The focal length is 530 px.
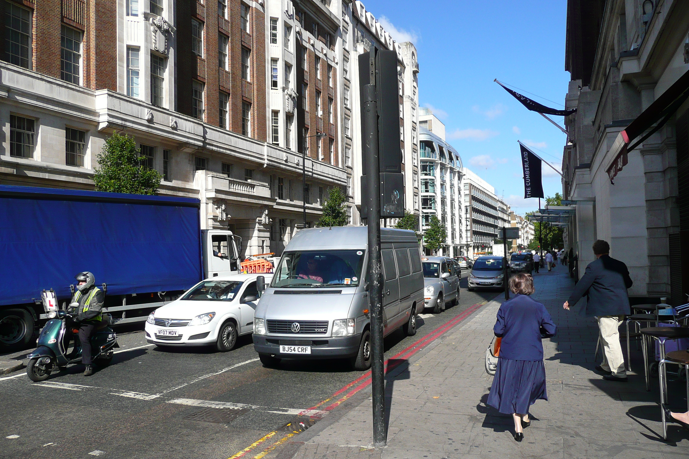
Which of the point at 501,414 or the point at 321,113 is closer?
the point at 501,414

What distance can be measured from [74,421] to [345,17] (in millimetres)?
51401

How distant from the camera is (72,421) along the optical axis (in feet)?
20.2

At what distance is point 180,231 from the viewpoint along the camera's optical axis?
15.1 metres

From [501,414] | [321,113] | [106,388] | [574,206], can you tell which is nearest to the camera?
[501,414]

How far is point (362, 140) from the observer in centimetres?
510

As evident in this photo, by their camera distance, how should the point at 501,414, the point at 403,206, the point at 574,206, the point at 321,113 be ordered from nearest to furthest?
1. the point at 403,206
2. the point at 501,414
3. the point at 574,206
4. the point at 321,113

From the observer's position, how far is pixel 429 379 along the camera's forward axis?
25.1ft

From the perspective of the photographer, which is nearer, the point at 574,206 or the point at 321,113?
the point at 574,206

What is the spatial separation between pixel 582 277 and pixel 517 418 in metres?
3.25

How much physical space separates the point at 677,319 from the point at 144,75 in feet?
80.9

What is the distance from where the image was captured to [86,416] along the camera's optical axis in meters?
6.34

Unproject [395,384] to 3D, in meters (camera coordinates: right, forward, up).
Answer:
(0.71, 7.39, -2.18)

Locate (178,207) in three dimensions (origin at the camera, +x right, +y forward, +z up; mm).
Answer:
(-4766, 15074, 640)

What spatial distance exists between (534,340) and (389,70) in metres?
2.87

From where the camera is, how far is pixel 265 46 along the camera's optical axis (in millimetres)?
37057

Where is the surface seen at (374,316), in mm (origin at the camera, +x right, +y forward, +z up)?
(273, 4779, -791)

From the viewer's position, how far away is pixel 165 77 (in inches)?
1064

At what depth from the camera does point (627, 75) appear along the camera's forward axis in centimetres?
1102

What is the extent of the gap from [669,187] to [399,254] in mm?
5603

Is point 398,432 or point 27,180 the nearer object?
point 398,432

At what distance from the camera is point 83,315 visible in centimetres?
857

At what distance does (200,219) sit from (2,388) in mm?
8871
